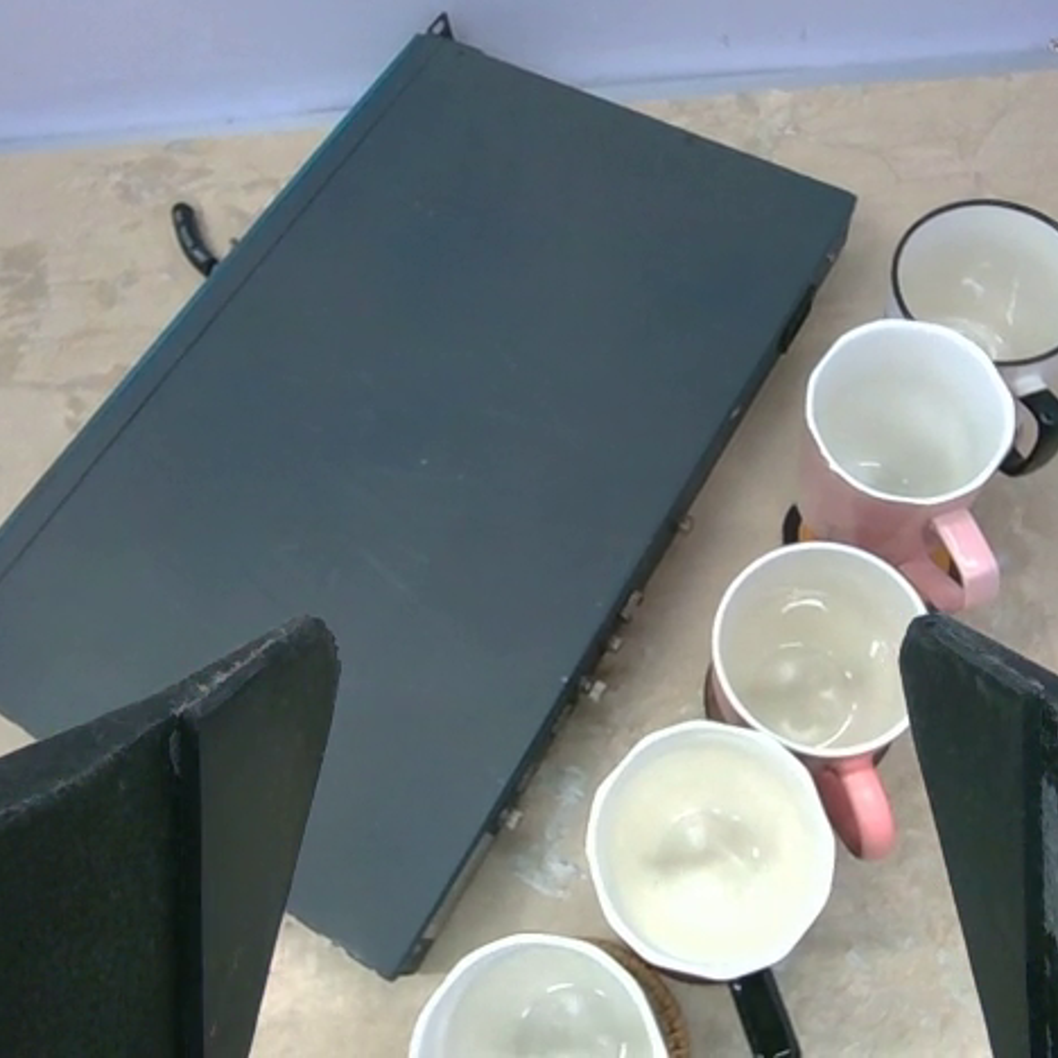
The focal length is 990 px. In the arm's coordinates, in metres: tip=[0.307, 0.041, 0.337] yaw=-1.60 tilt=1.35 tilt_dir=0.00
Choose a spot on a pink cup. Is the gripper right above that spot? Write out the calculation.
Pink cup: at (907, 396)
Where the gripper would land: (684, 845)
Offset right in the picture ≈ 0.099 m
Offset up in the picture ≈ 0.185 m
Picture right, in the arm's axes = (cos(yaw), sin(yaw)) = (cos(-1.60), sin(-1.60)) = (-0.029, -1.000)
Picture up, in the arm's axes = (-sin(yaw), cos(yaw)) = (1.000, -0.029)
Move = offset right × picture right + offset up × picture up = 0.099 × (-0.029, -1.000) + 0.185 × (1.000, -0.029) = (0.182, -0.104) m
Target = tip + move = (0.307, 0.041) + (0.182, -0.104) = (0.489, -0.063) m
Distance to move = √(0.182² + (-0.104)²) = 0.210 m
Lined up (within 0.02 m)? 0.210 ≥ 0.02, so no
